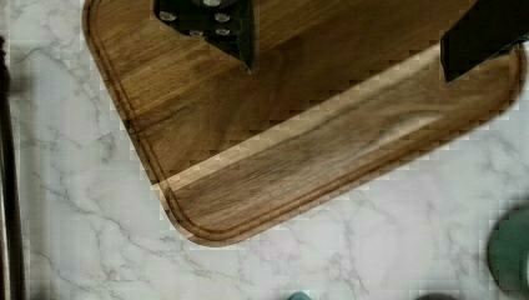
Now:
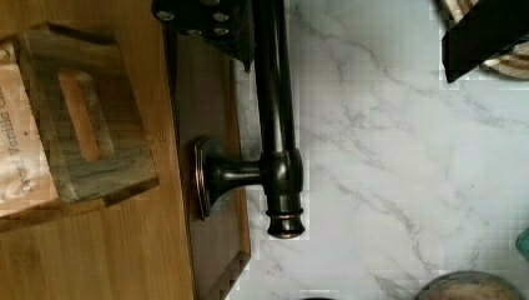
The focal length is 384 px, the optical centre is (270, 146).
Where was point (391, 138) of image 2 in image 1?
[135, 288]
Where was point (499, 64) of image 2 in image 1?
[193, 236]
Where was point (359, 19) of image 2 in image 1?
[110, 201]
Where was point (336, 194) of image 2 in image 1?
out of view
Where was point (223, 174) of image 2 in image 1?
out of view
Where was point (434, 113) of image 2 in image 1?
[164, 268]
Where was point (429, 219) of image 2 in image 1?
out of view
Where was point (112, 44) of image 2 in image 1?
out of view
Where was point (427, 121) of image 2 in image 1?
[159, 275]
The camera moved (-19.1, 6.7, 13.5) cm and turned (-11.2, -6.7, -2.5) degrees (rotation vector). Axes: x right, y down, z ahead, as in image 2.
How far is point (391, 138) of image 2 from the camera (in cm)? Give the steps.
Same point in image 1: (135, 288)
Lens distortion: small
With the camera's turn undone = (135, 288) rotated by (11.2, 6.7, 2.5) degrees = (185, 200)
Parallax in x = 185 - 391 = -206 px
Pixels from centre = 185 - 270 = -85 px
Depth = (focal length · move right - pixels from centre · move ahead) / parallax = (384 · (-19.1) - (-85) · 13.5) / (-206) = (-7334.4 - (-1147.5)) / (-206) = -6186.9 / (-206) = 30.0 cm
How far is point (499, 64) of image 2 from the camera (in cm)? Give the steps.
Same point in image 1: (193, 236)
Lens distortion: small
With the camera's turn undone = (193, 236) rotated by (11.2, 6.7, 2.5) degrees = (238, 156)
Parallax in x = 238 - 499 = -261 px
Pixels from centre = 238 - 270 = -32 px
Depth = (focal length · move right - pixels from centre · move ahead) / parallax = (384 · (-19.1) - (-32) · 13.5) / (-261) = (-7334.4 - (-432)) / (-261) = -6902.4 / (-261) = 26.4 cm
